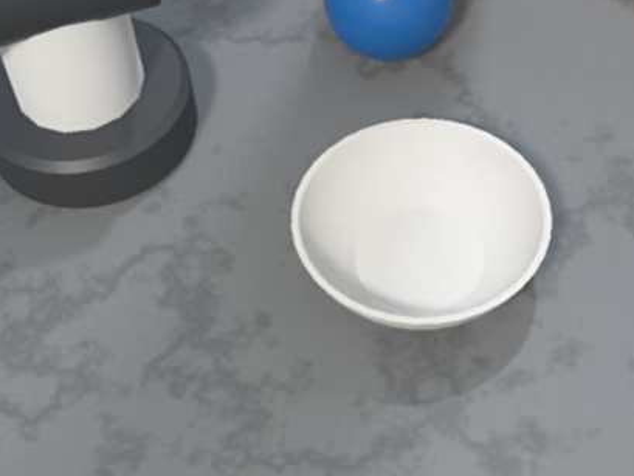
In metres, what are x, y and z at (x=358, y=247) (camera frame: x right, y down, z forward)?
(0.020, 0.004, 0.567)

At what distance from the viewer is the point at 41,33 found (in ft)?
1.726

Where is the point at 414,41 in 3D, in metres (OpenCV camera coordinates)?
(0.049, -0.098, 0.609)

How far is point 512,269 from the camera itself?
54.0 cm

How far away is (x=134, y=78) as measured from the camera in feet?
1.903

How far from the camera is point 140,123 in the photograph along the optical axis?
0.580 metres

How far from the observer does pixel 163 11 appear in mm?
676

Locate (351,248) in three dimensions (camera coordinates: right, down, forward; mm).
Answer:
(16, 5, 565)

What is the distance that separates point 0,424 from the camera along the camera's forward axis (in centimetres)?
52.6

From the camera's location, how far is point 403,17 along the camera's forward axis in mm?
597

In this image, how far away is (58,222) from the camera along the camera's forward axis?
23.27 inches

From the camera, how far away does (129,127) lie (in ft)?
1.897
